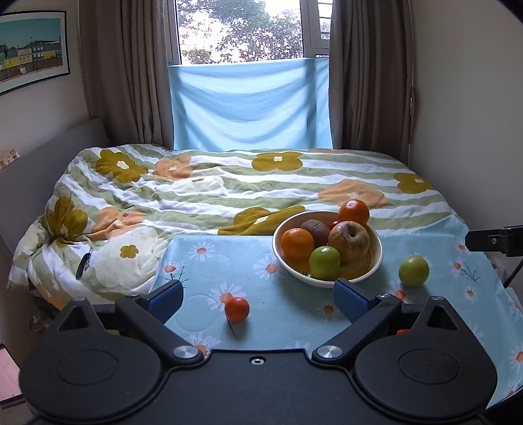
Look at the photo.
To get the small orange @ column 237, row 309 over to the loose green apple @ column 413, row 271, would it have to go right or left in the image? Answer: Right.
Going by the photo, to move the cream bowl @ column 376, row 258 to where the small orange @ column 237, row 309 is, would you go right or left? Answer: Left.
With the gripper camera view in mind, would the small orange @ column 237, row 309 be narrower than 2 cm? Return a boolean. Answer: False
